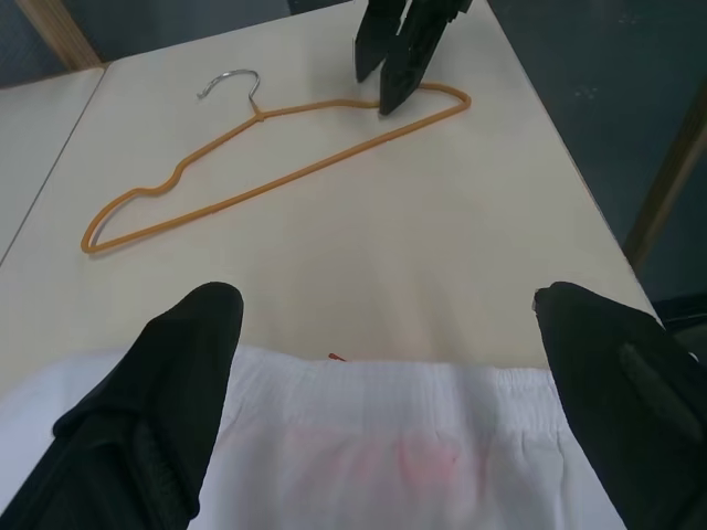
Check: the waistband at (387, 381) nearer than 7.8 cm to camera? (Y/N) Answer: N
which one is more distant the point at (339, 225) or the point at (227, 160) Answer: That would be the point at (227, 160).
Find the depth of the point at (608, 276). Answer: Somewhere near 20.1 cm.
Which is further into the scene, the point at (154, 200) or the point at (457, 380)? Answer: The point at (154, 200) is the farther one.
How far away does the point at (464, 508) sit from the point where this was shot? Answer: Maybe 15.5 cm.
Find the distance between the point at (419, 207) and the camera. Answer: Its depth is about 25.1 cm.
